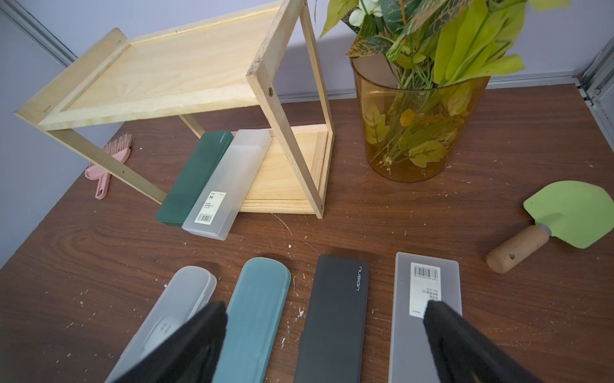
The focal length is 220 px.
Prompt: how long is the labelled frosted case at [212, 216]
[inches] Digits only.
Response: 9.0

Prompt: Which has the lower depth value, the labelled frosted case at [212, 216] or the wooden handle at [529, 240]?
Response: wooden handle

